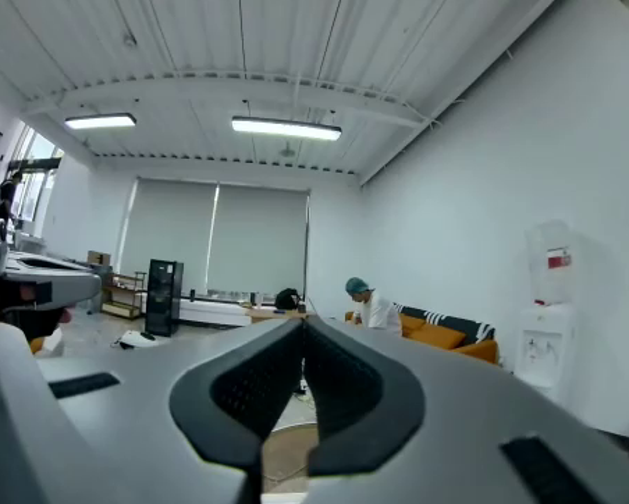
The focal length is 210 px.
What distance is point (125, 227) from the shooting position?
3.051 metres

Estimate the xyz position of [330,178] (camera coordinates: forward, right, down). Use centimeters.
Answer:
(362.8, 29.5, -131.2)

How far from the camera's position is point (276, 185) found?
3472mm

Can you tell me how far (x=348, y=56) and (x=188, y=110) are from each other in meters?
1.947

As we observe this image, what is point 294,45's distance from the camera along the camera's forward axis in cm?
121.8

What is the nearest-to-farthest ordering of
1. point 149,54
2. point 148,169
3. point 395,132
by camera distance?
point 149,54 → point 395,132 → point 148,169

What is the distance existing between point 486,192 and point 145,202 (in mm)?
4871

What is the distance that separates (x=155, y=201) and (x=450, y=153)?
4516 millimetres

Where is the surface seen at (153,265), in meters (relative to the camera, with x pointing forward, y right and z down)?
(2.434, -2.145, 0.242)

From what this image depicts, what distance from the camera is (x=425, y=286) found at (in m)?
2.206

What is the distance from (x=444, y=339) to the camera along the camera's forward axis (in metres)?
1.595

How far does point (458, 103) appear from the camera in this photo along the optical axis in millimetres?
1520

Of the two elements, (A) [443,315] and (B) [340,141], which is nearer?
(A) [443,315]

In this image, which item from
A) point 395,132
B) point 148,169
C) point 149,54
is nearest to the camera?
point 149,54

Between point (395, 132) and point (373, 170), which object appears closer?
point (395, 132)

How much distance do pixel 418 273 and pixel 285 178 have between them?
2.572m

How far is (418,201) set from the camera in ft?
7.615

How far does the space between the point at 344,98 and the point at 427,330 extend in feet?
7.818

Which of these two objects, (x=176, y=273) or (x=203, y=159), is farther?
(x=203, y=159)

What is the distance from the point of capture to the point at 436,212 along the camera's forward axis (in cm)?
202.7

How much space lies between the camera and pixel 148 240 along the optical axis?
3.140 m

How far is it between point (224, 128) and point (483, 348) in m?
3.571

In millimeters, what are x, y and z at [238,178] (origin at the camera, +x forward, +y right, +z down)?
(3353, -1319, -1240)
